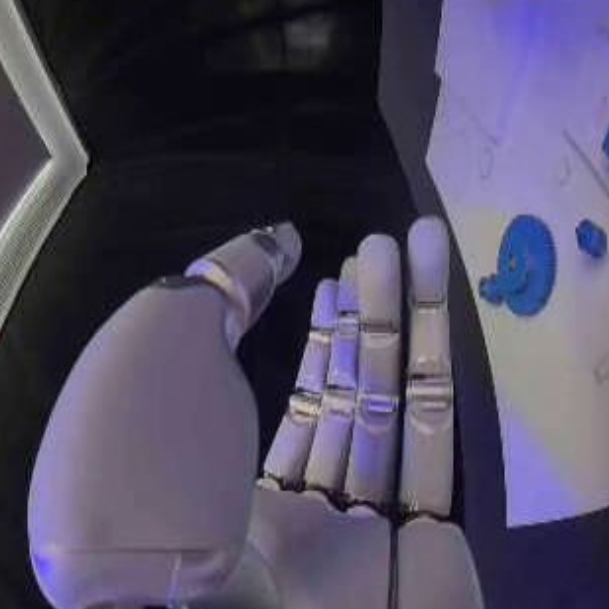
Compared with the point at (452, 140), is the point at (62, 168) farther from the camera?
Yep
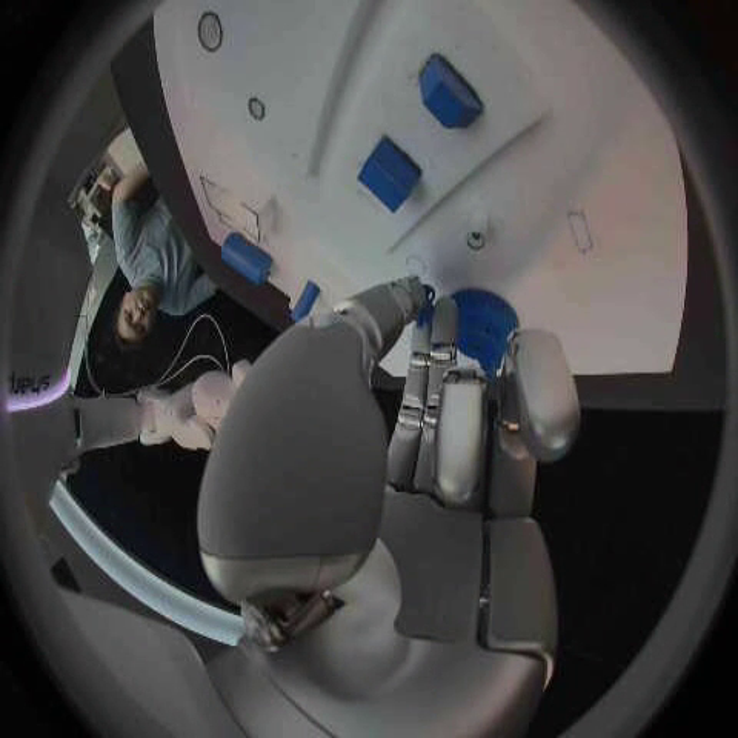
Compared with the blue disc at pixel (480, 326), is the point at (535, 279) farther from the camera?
Nope
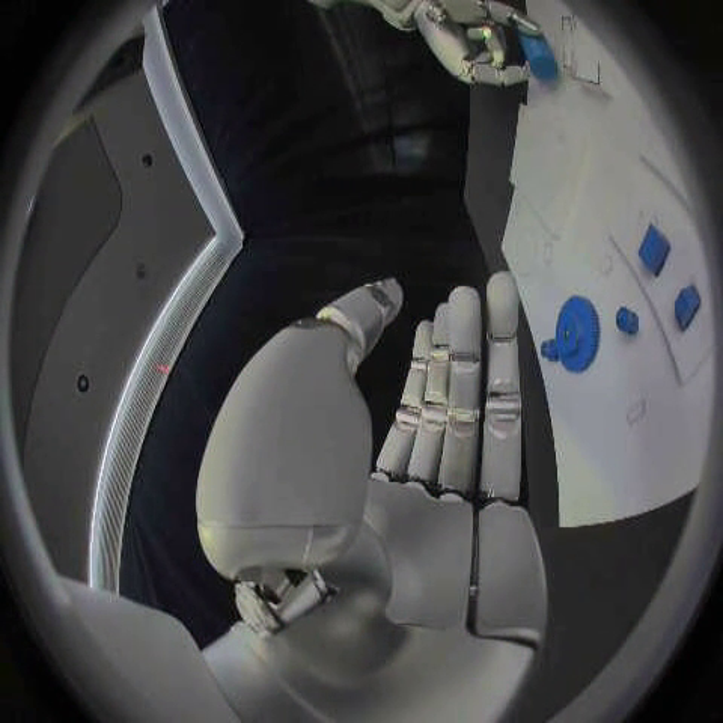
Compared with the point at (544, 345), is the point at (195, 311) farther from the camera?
Yep
